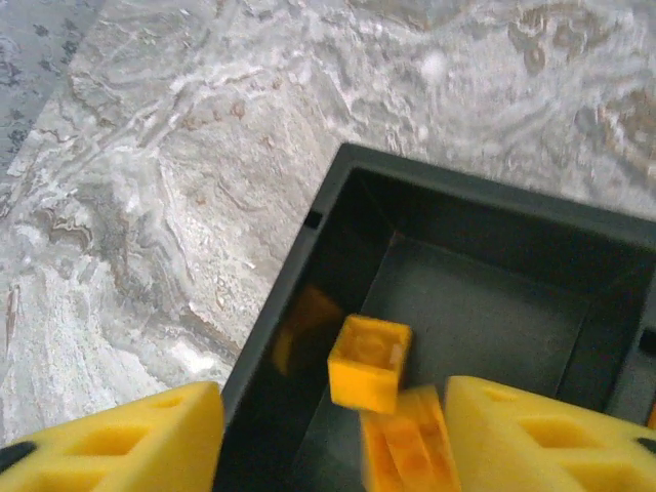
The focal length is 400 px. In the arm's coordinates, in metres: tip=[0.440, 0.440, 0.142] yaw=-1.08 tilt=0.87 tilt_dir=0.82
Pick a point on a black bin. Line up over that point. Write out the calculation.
Black bin: at (481, 308)
Where the gripper would land: (414, 397)
Gap right in the picture ≈ 0.034 m
Gap up in the picture ≈ 0.040 m
Picture right, in the arm's axes = (cos(yaw), sin(yaw)) = (cos(-1.08), sin(-1.08)) = (0.471, -0.882)
Picture up, in the arm's axes = (-sin(yaw), cos(yaw)) = (0.882, 0.471)
Move = gap right × picture right + gap up × picture up = 0.034 × (0.471, -0.882) + 0.040 × (0.882, 0.471) = (0.051, -0.011) m
New position = tip + move = (0.440, 0.440) + (0.051, -0.011) = (0.491, 0.429) m
Distance to move = √(0.051² + (-0.011)²) = 0.052 m
Lined up before the move (within 0.02 m)? 0.052 ≥ 0.02, so no
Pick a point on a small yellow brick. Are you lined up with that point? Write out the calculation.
Small yellow brick: at (369, 361)
Where the gripper would land: (414, 397)
Gap right in the picture ≈ -0.017 m
Gap up in the picture ≈ 0.016 m
Picture right, in the arm's axes = (cos(yaw), sin(yaw)) = (cos(-1.08), sin(-1.08)) = (0.471, -0.882)
Picture up, in the arm's axes = (-sin(yaw), cos(yaw)) = (0.882, 0.471)
Move = gap right × picture right + gap up × picture up = -0.017 × (0.471, -0.882) + 0.016 × (0.882, 0.471) = (0.006, 0.023) m
New position = tip + move = (0.440, 0.440) + (0.006, 0.023) = (0.446, 0.463) m
Distance to move = √(0.006² + 0.023²) = 0.024 m
Lined up (within 0.02 m)? 0.024 ≥ 0.02, so no
